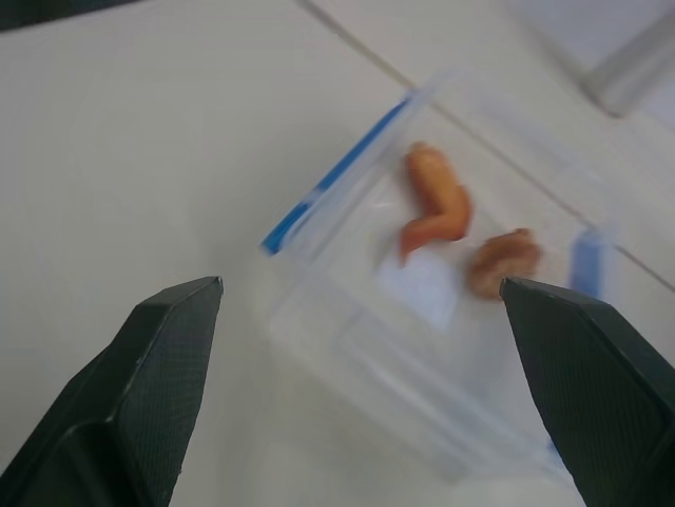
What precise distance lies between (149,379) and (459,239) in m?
0.201

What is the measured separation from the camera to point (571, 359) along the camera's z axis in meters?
0.073

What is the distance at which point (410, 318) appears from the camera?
19.9 cm

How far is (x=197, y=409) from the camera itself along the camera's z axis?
0.272 feet

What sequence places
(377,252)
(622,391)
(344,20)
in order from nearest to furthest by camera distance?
(622,391)
(377,252)
(344,20)

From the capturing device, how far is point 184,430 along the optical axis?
75 millimetres

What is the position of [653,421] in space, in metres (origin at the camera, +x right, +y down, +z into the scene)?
(0.044, 0.023, 0.057)

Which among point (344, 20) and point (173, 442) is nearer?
point (173, 442)

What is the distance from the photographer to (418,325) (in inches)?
7.80

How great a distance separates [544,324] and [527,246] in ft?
0.542

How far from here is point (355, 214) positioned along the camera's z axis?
0.726 feet

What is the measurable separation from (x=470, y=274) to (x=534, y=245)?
4.2cm

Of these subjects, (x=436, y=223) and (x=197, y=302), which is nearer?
(x=197, y=302)

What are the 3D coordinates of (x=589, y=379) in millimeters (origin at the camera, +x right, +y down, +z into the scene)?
(42, 20, 68)

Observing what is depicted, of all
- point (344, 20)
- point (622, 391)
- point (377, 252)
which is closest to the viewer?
point (622, 391)

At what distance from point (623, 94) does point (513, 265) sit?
40.4cm

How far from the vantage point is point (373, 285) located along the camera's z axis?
0.202m

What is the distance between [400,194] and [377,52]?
14.7 cm

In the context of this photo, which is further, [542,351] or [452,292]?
[452,292]

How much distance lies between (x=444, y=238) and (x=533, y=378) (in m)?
0.149

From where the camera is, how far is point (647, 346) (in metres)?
0.064

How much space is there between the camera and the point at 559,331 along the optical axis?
0.077 meters

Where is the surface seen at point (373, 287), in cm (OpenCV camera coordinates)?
(1.8, 1.5, 20.1)
